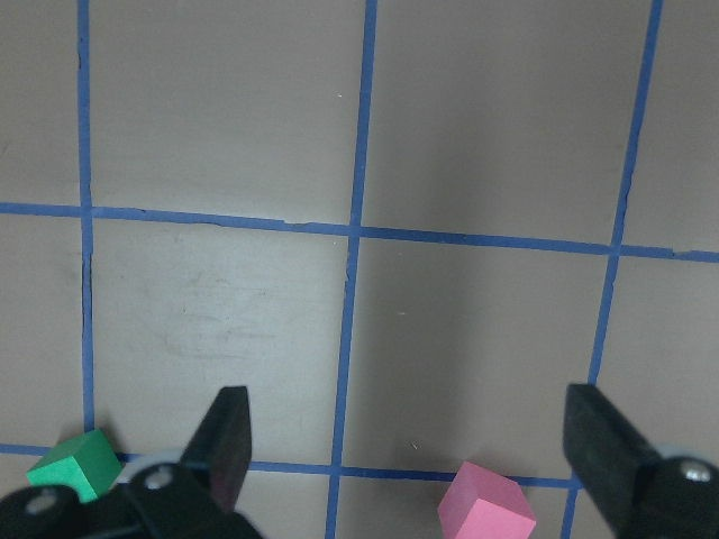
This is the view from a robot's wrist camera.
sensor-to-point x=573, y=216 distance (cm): 47
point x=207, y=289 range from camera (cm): 48
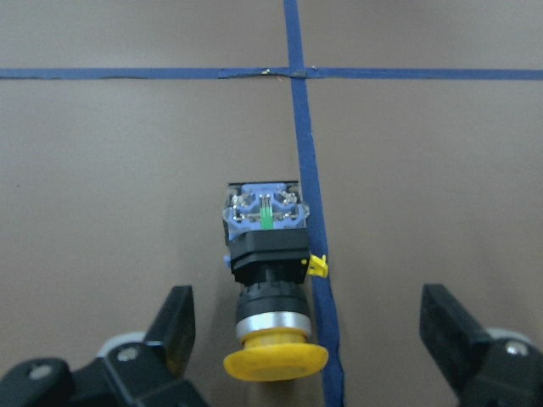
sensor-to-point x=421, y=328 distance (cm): 15
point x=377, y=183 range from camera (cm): 22
